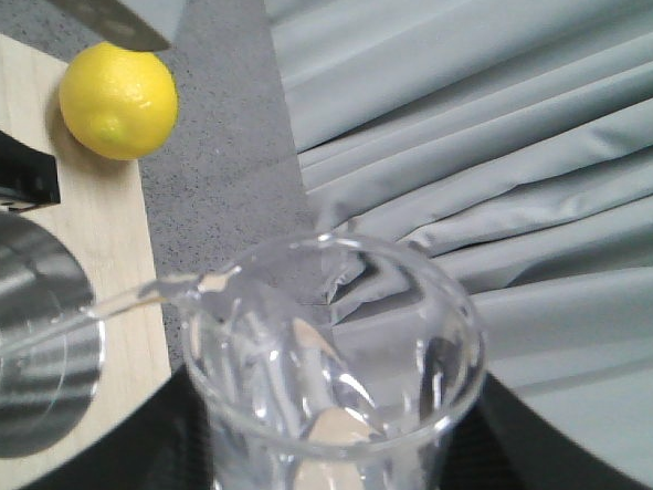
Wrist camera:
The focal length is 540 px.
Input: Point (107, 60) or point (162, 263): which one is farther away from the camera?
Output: point (162, 263)
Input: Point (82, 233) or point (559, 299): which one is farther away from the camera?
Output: point (559, 299)
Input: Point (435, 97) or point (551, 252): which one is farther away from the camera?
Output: point (435, 97)
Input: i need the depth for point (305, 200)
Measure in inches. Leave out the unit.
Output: 27.6
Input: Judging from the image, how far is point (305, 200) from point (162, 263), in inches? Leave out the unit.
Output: 12.3
